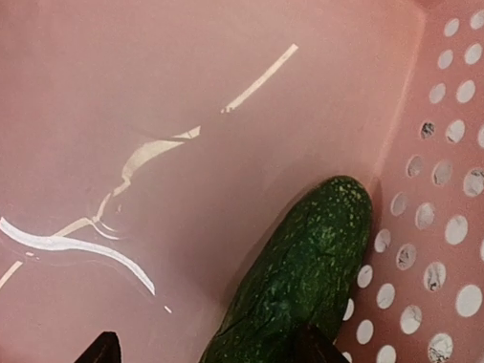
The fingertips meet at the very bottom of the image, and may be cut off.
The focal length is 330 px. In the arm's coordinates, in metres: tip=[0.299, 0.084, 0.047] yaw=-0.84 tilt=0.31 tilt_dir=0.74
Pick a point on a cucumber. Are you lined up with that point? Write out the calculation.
Cucumber: at (297, 283)
Where the gripper would land: (204, 293)
Error right in the image ≈ 0.029 m
Error up in the image ≈ 0.019 m
Image right, in the arm's axes = (cos(yaw), sin(yaw)) = (cos(-0.84), sin(-0.84)) = (0.667, -0.745)
Image up, in the arm's axes = (-sin(yaw), cos(yaw)) = (0.745, 0.667)
Move = error right · image right + error up · image up = 0.029 · (0.667, -0.745) + 0.019 · (0.745, 0.667) = (0.033, -0.009) m
Target = tip + move = (0.299, 0.084) + (0.033, -0.009) = (0.332, 0.075) m
Distance to move = √(0.033² + (-0.009)²) = 0.034 m
Lined up (within 0.02 m)? 0.034 ≥ 0.02, so no
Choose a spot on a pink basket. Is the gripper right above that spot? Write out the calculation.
Pink basket: at (146, 104)
Where the gripper would land: (204, 293)
Error right in the image ≈ -0.021 m
Error up in the image ≈ 0.077 m
Image right, in the arm's axes = (cos(yaw), sin(yaw)) = (cos(-0.84), sin(-0.84)) = (0.667, -0.745)
Image up, in the arm's axes = (-sin(yaw), cos(yaw)) = (0.745, 0.667)
Move = error right · image right + error up · image up = -0.021 · (0.667, -0.745) + 0.077 · (0.745, 0.667) = (0.043, 0.067) m
Target = tip + move = (0.299, 0.084) + (0.043, 0.067) = (0.342, 0.151) m
Distance to move = √(0.043² + 0.067²) = 0.080 m
Lined up (within 0.02 m)? 0.080 ≥ 0.02, so no
